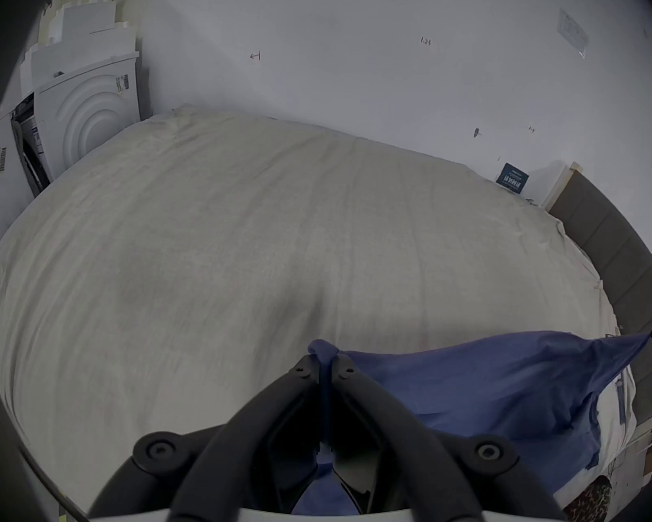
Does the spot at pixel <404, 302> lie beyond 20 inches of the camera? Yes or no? No.
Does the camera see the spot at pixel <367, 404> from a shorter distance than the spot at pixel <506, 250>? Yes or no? Yes.
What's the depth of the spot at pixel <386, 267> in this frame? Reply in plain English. About 14.0 inches.
